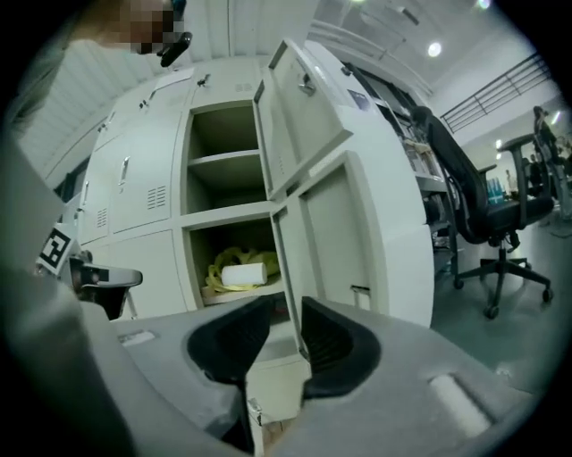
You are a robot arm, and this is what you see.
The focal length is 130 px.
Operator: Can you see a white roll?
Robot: yes
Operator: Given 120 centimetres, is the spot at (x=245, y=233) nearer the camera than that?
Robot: yes
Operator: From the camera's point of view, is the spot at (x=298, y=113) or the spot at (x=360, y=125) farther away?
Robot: spot at (x=360, y=125)
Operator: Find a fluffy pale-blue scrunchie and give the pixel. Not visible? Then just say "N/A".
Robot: N/A
